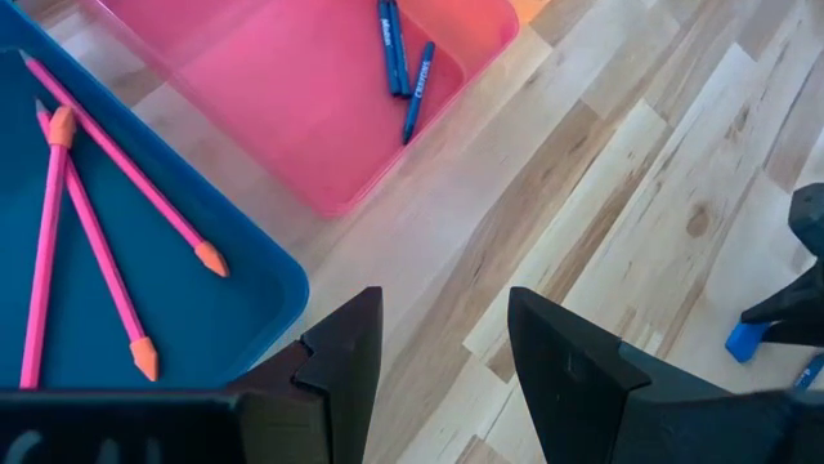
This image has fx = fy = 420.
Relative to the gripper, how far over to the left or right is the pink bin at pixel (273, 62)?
left 11.1 centimetres
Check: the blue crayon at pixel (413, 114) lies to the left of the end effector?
yes
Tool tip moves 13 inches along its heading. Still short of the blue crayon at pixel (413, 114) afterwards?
no
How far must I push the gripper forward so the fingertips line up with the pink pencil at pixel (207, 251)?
13.6 centimetres
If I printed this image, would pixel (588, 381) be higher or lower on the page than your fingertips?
lower
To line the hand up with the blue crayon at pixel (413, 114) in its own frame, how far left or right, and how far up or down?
left 1.2 centimetres; up 3.5 centimetres
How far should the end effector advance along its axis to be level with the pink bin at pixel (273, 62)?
22.0 centimetres
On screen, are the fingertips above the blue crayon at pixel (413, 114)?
no
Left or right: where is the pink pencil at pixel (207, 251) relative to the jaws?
left
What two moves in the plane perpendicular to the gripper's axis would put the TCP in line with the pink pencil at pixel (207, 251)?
left 13.6 centimetres; down 3.9 centimetres
